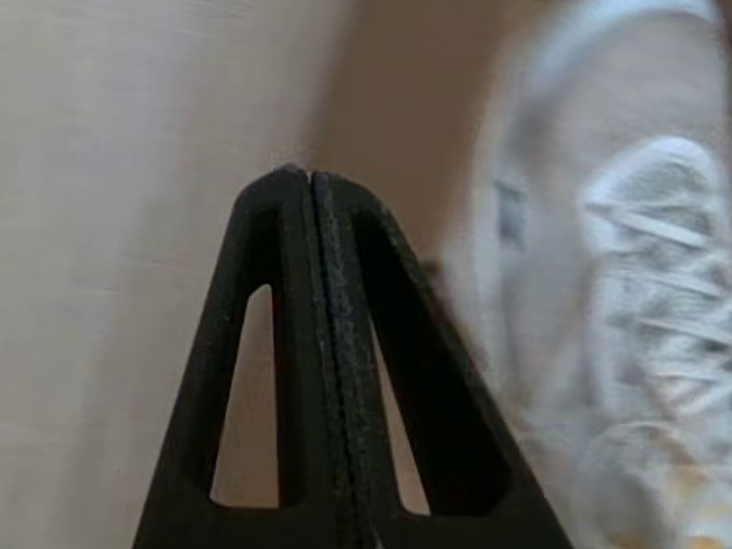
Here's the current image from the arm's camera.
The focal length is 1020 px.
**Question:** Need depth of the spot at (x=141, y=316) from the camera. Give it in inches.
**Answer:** 13.7 in

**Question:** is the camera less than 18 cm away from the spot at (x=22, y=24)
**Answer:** no

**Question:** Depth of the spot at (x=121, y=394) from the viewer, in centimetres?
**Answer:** 35.2 cm

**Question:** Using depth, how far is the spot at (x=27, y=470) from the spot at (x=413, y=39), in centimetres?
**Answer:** 19.7 cm

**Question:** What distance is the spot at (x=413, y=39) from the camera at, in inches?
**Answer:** 12.1 in

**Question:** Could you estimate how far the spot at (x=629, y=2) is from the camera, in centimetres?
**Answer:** 33.4 cm

